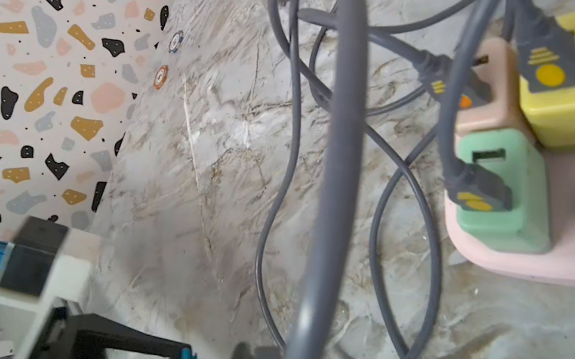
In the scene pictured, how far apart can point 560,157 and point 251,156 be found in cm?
27.6

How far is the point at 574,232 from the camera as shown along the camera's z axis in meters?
0.179

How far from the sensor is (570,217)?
7.11 inches

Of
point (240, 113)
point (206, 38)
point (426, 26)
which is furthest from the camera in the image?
point (206, 38)

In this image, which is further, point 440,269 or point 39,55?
point 39,55

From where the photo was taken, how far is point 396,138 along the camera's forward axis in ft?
0.956

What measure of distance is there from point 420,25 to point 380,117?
0.071 meters

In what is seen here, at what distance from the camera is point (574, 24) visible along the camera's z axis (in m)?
0.157

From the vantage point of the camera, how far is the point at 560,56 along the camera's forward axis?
136 mm

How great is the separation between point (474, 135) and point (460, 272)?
0.097 metres

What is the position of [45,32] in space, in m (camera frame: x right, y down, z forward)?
(-0.420, -0.239, 0.655)

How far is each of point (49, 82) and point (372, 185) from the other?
2.075ft

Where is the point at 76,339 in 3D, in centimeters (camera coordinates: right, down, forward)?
(-14.0, 9.6, 26.9)

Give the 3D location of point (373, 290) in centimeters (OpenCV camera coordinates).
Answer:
(5.5, 6.6, 27.5)

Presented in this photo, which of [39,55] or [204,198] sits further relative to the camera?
[39,55]

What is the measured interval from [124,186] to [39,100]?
0.224 m

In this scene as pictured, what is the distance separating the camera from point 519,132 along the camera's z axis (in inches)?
6.44

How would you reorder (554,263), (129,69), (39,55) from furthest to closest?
(129,69), (39,55), (554,263)

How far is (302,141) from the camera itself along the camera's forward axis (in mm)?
361

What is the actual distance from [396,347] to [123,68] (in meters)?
0.689

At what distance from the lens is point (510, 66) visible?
0.563ft

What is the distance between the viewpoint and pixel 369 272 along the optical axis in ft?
0.924

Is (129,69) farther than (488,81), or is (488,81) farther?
(129,69)
